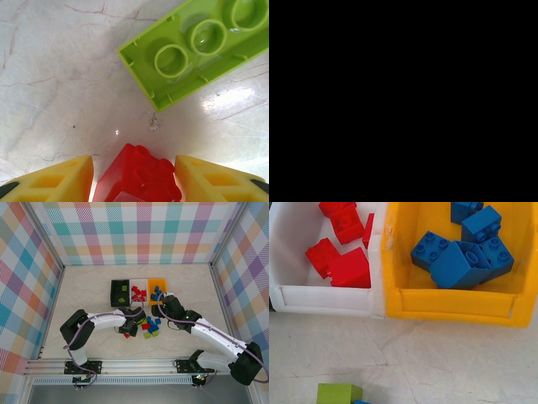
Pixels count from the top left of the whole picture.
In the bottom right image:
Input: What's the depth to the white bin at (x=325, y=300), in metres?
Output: 0.265 m
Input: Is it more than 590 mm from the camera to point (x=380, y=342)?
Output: no
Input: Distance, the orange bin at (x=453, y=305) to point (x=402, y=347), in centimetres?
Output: 6.7 cm
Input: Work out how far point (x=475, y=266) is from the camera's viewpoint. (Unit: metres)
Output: 0.265 m
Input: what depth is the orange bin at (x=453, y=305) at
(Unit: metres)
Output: 0.241 m
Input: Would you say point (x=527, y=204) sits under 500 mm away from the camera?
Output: yes
